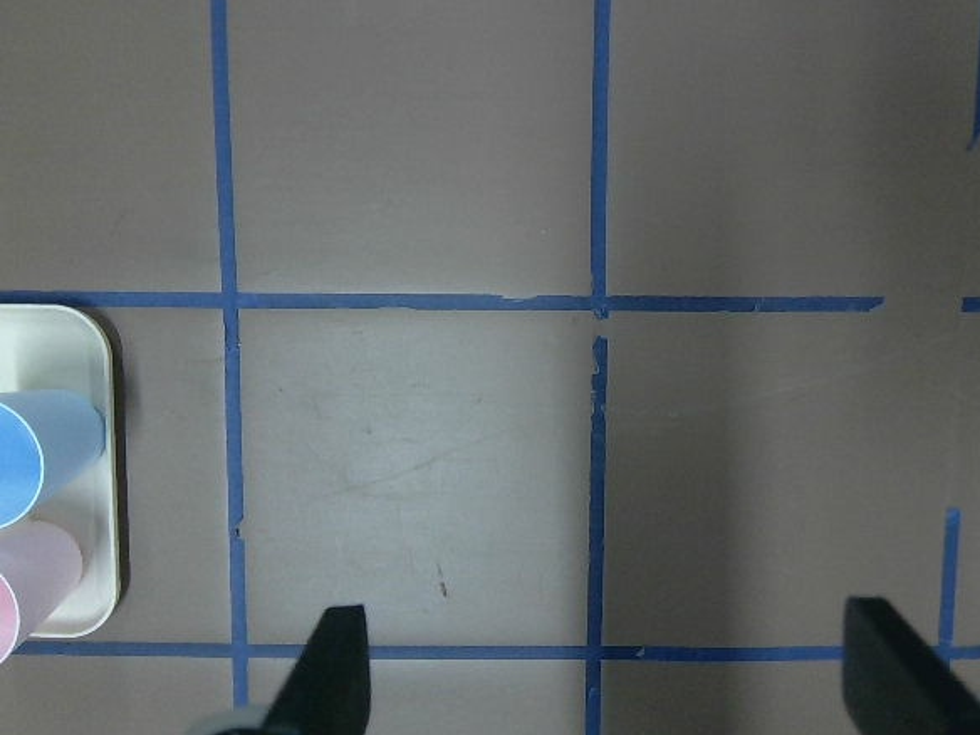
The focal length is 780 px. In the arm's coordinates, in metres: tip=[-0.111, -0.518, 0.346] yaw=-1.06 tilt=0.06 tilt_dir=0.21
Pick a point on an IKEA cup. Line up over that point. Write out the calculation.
IKEA cup: pixel (51, 427)
Where the gripper would land: (556, 393)
Gap right in the picture: about -0.296 m
Gap up in the picture: about -0.006 m
Picture right, in the arm's axes = (cos(yaw), sin(yaw)) = (cos(-1.06), sin(-1.06)) = (0.489, -0.872)
Picture up, in the arm's axes = (-sin(yaw), cos(yaw)) = (0.872, 0.489)
Move = gap right * picture right + gap up * picture up = -0.296 * (0.489, -0.872) + (-0.006) * (0.872, 0.489) = (-0.150, 0.255) m
New position = tip + move = (-0.111, -0.518) + (-0.150, 0.255) = (-0.261, -0.263) m
Length of the move = sqrt((-0.150)^2 + 0.255^2) = 0.296 m
Lined up before the move (within 0.02 m)? 0.296 >= 0.02, so no
